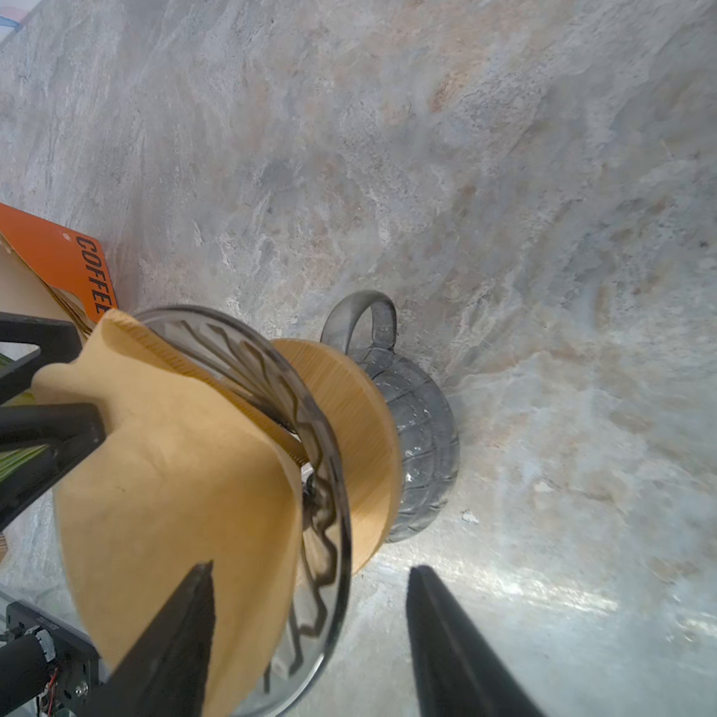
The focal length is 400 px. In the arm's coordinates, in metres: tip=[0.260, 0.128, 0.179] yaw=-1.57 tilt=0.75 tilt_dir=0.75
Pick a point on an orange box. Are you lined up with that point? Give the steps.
Orange box: pixel (32, 267)
Going straight down, the gripper lands at: (400, 511)
Error right in the picture ≈ -0.324 m
Error up in the picture ≈ 0.137 m
Picture right, in the arm's axes = (cos(yaw), sin(yaw)) = (cos(-1.57), sin(-1.57)) = (0.001, -1.000)
Picture up, in the arm's axes = (-sin(yaw), cos(yaw)) = (1.000, 0.001)
Move = error right * picture right + error up * picture up = -0.324 * (0.001, -1.000) + 0.137 * (1.000, 0.001) = (0.137, 0.324) m
New position = tip + move = (0.260, 0.128) + (0.137, 0.324) = (0.397, 0.452) m
Length of the move = sqrt(0.137^2 + 0.324^2) = 0.352 m
Lined up (within 0.02 m)? 0.352 >= 0.02, so no
